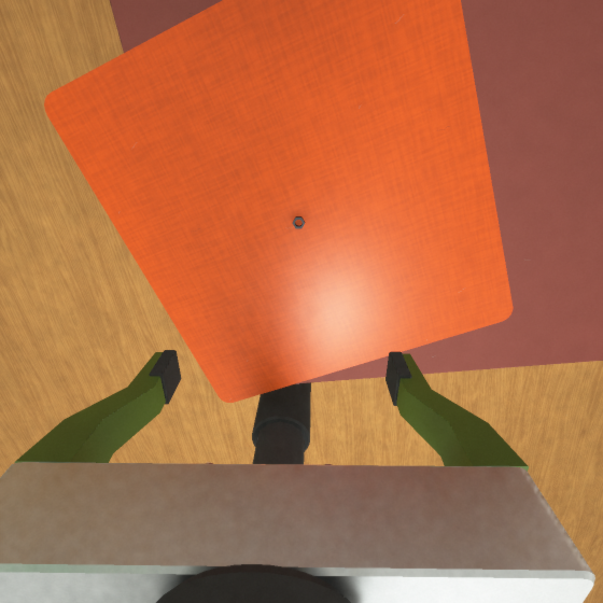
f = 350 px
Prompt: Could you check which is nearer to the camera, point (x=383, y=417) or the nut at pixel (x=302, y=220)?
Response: nut at pixel (x=302, y=220)

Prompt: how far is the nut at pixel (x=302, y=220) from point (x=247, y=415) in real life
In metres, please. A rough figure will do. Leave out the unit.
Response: 1.35

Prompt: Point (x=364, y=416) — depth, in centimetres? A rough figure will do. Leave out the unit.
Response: 157

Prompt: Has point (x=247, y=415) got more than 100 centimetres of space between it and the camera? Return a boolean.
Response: true

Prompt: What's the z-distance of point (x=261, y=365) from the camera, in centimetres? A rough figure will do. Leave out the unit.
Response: 51

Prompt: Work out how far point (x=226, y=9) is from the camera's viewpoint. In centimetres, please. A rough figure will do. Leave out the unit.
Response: 34

